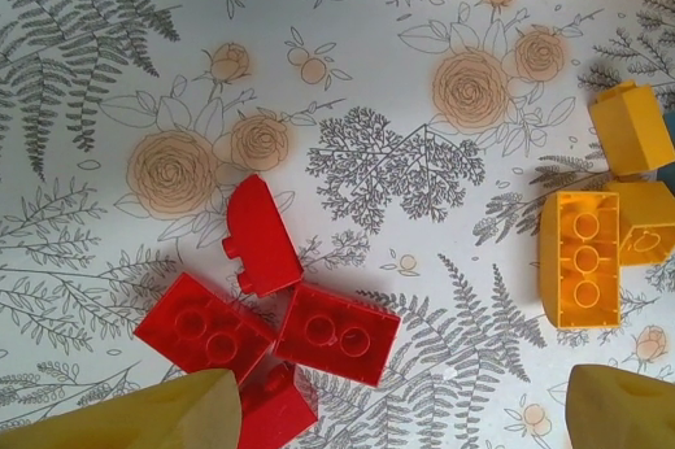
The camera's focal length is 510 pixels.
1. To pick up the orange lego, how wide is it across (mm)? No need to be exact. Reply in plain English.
About 37mm.
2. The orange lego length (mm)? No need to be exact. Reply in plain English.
close to 63mm
